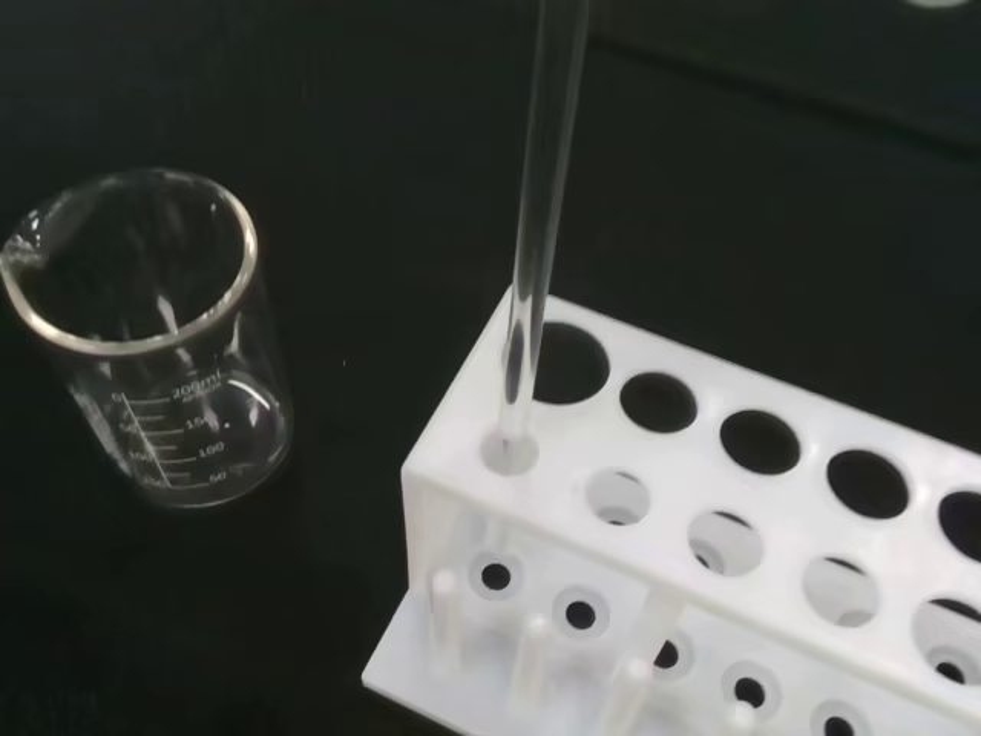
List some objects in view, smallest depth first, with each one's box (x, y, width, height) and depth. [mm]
- white test tube rack: [363, 297, 618, 439], 246 mm
- clear glass beaker: [0, 170, 293, 336], 309 mm

